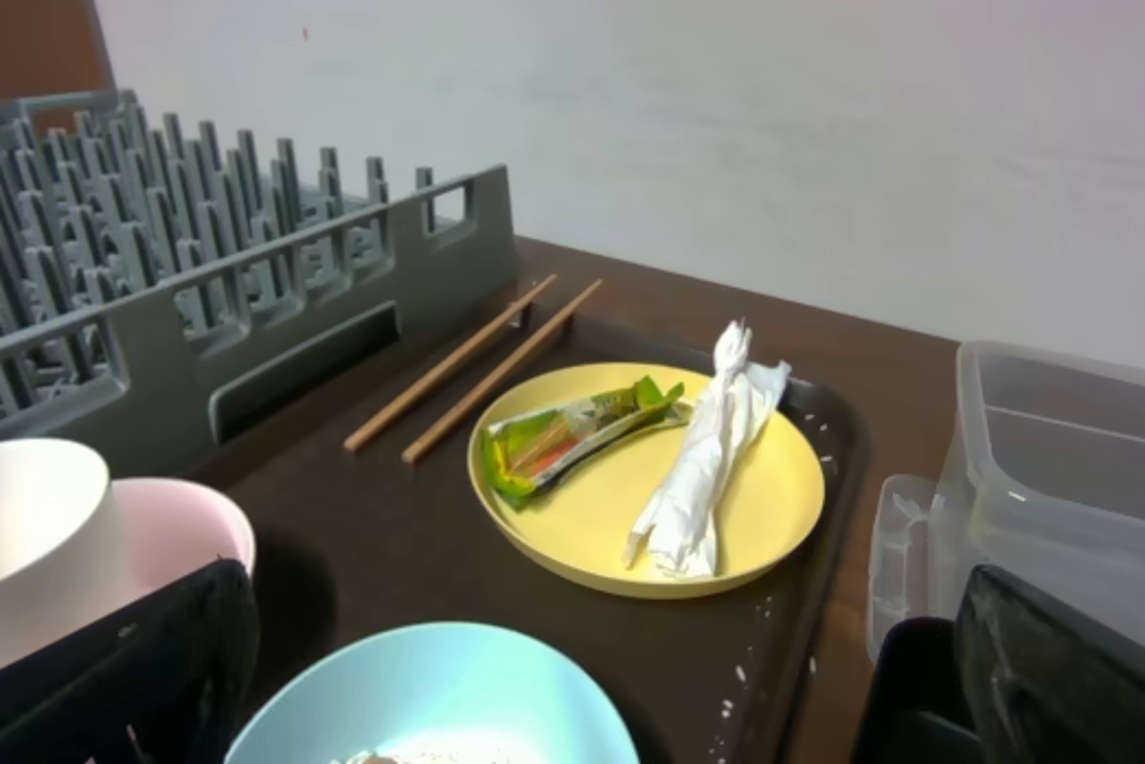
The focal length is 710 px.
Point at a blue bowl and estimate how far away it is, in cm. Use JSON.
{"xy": [450, 677], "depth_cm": 23.9}
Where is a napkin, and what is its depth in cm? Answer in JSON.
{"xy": [738, 402], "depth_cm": 40.9}
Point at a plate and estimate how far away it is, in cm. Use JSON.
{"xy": [571, 525], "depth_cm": 34.8}
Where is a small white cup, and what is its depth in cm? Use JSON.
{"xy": [16, 576], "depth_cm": 19.8}
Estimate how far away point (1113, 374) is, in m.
0.323
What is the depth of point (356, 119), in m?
0.749
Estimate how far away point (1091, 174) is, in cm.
48.3
